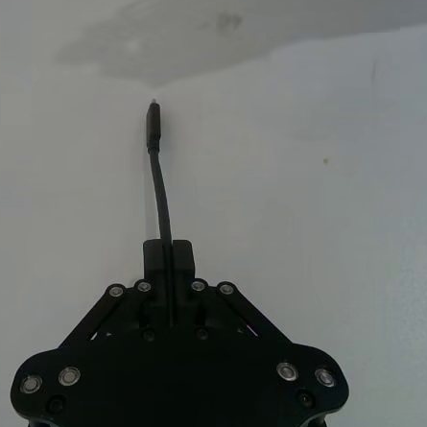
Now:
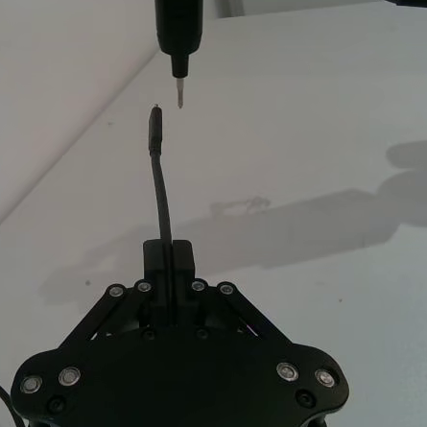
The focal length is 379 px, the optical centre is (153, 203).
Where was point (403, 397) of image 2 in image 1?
[398, 293]
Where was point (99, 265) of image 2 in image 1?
[1, 124]
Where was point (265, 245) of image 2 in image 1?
[226, 81]
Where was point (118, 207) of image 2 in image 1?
[35, 45]
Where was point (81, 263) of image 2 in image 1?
out of view
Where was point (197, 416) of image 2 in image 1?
on the gripper
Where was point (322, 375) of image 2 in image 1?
on the gripper
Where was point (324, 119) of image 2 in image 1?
out of view
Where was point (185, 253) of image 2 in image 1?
on the gripper
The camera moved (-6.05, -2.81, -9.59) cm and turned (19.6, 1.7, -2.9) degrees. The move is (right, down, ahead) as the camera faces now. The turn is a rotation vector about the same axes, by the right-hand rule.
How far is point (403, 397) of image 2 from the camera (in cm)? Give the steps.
Same point in image 1: (398, 293)
Lens distortion: small
Without the rotation = (398, 293) rotated by (-19.6, -1.7, 2.9) degrees = (412, 460)
Parallax in y = 460 − 397 = 63 px
Pixels from centre = 460 − 203 = 257 px
Depth = (focal length × move down − pixels from centre × move ahead) / parallax = (379 × (-2.81) − 257 × (-9.59)) / 63 = (-1064.99 − (-2464.63)) / 63 = 1399.64 / 63 = 22.2 cm
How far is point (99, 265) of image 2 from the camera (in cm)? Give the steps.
Same point in image 1: (1, 124)
Lens distortion: small
Without the rotation = (1, 124) rotated by (-19.6, -1.7, 2.9) degrees = (-9, 247)
Parallax in x = -9 − 99 = -108 px
Pixels from centre = -9 − 153 = -162 px
Depth = (focal length × move right − pixels from centre × move ahead) / parallax = (379 × (-6.05) − (-162) × (-9.59)) / (-108) = (-2292.95 − 1553.58) / (-108) = -3846.53 / (-108) = 35.6 cm
